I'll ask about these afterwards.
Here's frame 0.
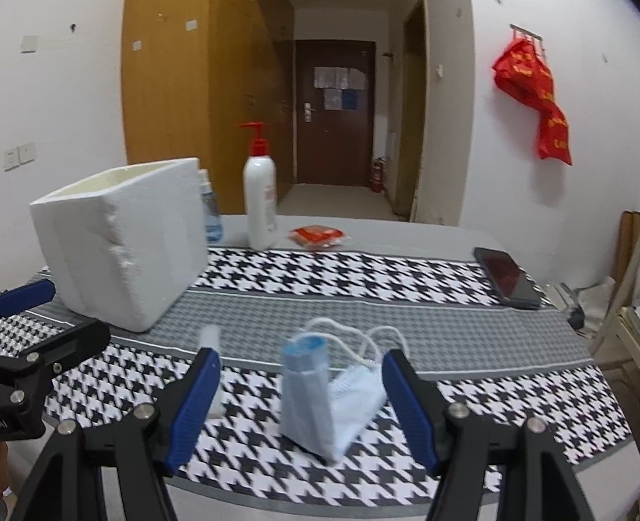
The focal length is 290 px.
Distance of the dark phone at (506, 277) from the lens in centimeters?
38.4 centimeters
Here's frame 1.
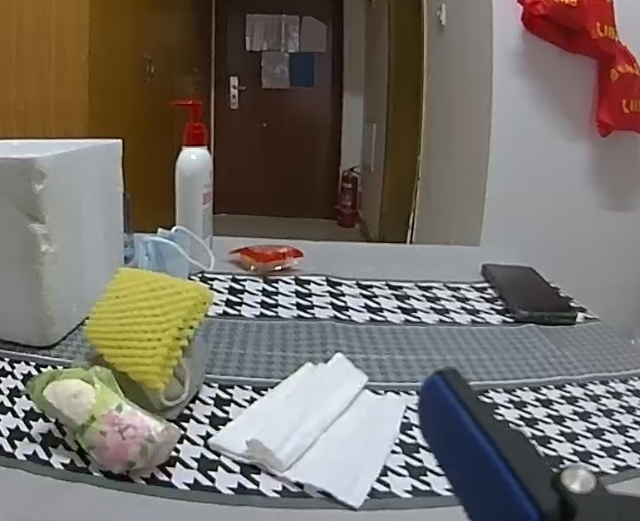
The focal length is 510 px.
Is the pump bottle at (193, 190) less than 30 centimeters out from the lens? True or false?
False
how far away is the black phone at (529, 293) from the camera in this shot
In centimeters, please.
55.2 centimeters
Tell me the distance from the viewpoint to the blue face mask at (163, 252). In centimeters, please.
41.7 centimeters
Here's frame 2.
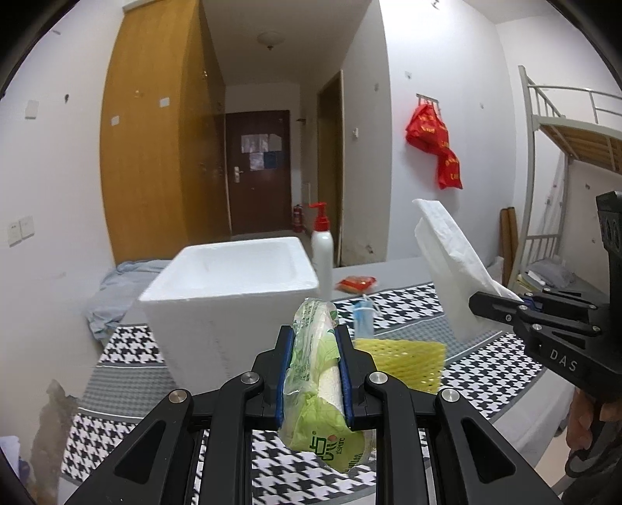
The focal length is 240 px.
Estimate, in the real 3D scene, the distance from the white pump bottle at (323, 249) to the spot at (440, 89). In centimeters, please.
172.4 centimeters
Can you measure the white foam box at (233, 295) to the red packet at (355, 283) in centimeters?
36.3 centimeters
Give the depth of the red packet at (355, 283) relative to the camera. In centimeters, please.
52.4 centimeters
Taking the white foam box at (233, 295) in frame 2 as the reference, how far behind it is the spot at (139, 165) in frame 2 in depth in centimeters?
84.2 centimeters
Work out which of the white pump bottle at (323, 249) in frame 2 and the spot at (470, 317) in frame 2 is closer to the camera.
The spot at (470, 317) in frame 2
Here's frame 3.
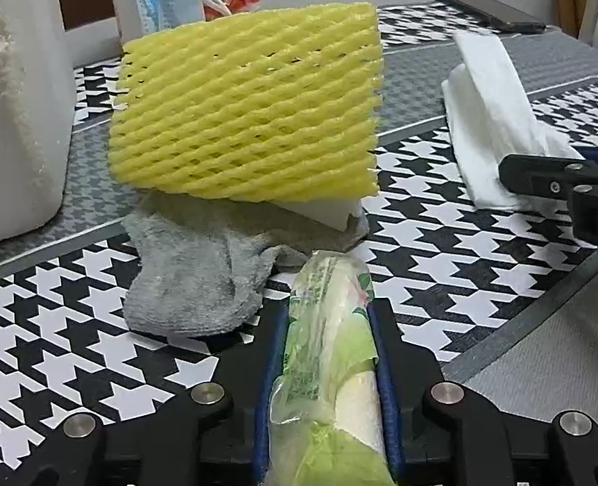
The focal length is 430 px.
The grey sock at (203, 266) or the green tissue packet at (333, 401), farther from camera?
The grey sock
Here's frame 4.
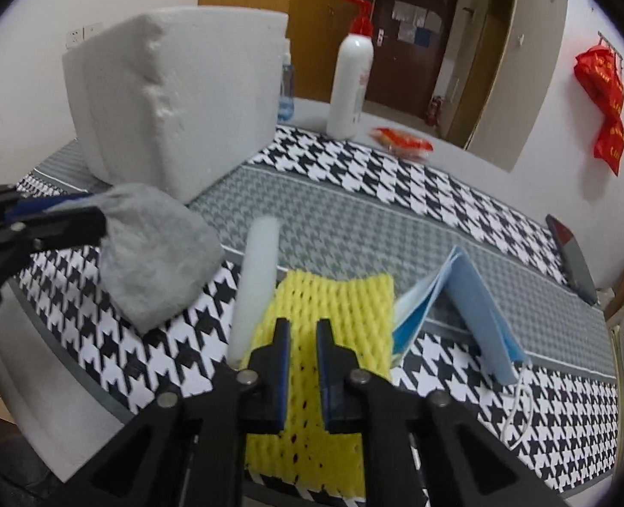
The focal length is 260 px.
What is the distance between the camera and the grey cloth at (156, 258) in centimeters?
12.5 centimeters
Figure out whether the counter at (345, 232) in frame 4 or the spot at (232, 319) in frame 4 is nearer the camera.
The spot at (232, 319) in frame 4
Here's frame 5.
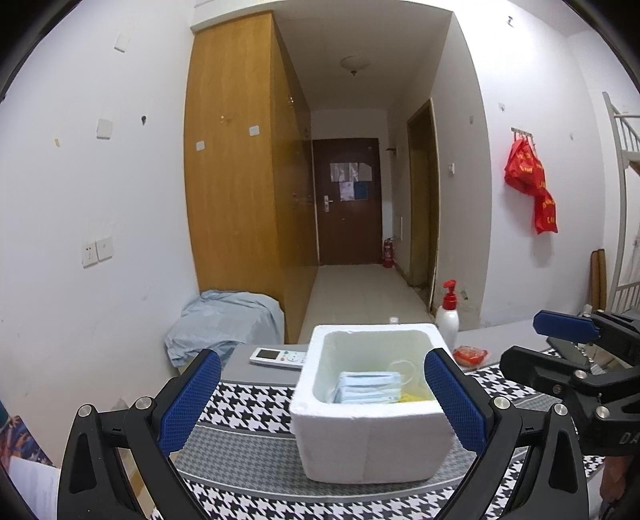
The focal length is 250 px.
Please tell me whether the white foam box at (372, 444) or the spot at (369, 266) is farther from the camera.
The spot at (369, 266)
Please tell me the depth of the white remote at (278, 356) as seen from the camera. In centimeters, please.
52.8 centimeters
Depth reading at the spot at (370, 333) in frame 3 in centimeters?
10.4 centimeters
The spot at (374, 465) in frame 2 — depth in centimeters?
18.3 centimeters
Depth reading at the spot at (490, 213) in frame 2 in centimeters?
171.6 centimeters
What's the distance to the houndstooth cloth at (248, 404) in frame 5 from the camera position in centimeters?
40.7 centimeters
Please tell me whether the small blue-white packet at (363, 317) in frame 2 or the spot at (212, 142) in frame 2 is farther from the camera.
The spot at (212, 142) in frame 2
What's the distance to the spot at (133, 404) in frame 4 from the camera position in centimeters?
9.9 centimeters
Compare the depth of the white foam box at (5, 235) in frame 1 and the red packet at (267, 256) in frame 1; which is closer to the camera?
The white foam box
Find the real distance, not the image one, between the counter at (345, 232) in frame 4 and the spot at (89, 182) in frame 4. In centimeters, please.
29.4 centimeters
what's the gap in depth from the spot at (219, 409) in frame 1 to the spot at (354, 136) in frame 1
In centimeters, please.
371.7 centimeters
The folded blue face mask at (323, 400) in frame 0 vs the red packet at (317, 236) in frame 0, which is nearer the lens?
The folded blue face mask
